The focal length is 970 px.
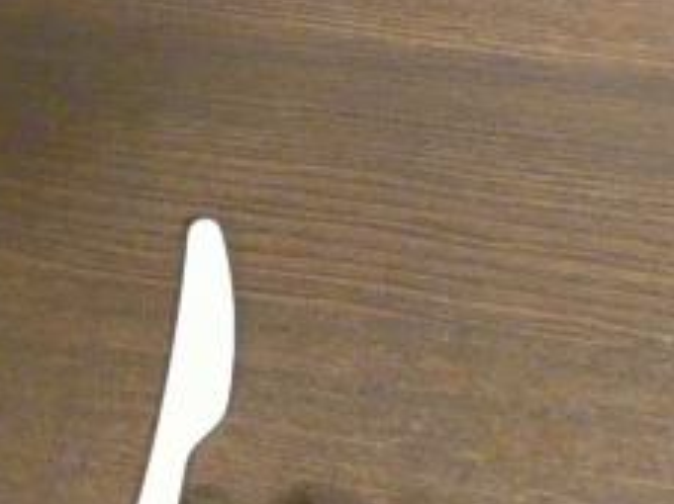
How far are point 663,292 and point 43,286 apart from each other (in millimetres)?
225

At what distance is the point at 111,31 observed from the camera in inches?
15.92

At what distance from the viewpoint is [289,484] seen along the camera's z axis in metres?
0.32

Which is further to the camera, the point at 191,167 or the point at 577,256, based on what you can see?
the point at 191,167

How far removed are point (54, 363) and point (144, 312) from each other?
0.04 m

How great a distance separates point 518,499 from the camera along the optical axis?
0.30m

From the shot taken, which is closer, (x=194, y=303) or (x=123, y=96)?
(x=194, y=303)

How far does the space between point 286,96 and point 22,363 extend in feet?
0.46

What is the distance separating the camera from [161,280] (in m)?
0.36

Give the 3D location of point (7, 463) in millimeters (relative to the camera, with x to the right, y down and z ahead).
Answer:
(-116, 76, 344)

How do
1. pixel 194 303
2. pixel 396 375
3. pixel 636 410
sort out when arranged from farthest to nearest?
pixel 194 303
pixel 396 375
pixel 636 410

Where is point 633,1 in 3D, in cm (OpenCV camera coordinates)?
(11.2, -9.4, 36.4)

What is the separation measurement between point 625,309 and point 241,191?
146 mm

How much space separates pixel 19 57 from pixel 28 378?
136 millimetres

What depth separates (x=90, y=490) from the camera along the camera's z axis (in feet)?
1.10

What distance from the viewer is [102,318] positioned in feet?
1.17

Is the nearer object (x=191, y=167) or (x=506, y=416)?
(x=506, y=416)

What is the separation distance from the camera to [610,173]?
341mm

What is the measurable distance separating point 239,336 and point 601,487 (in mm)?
135

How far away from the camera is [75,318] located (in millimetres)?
360

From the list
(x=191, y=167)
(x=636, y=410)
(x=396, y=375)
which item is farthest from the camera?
(x=191, y=167)

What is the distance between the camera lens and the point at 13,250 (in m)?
0.38

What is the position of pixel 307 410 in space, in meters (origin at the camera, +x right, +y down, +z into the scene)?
(-0.010, 0.055, 0.330)
